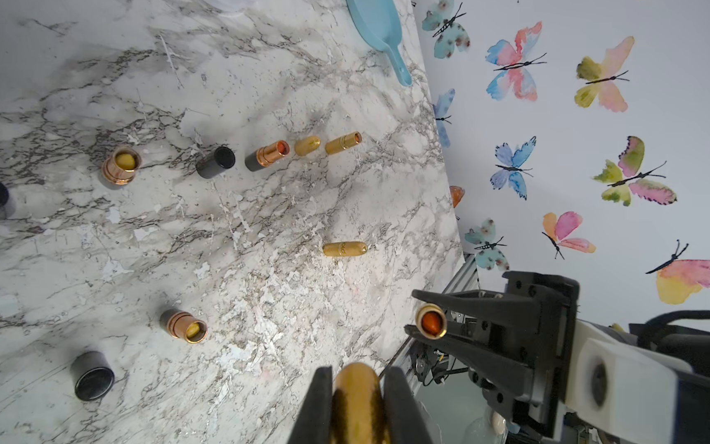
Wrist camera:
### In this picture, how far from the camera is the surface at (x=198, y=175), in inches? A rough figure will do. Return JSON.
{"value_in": 11}

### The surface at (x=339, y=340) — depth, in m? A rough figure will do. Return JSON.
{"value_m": 0.40}

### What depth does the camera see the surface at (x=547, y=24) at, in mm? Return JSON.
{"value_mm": 580}

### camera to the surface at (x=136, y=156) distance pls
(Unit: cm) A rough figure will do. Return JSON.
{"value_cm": 19}

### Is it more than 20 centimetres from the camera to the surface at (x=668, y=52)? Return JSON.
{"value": true}

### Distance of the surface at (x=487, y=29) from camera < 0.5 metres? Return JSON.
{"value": false}

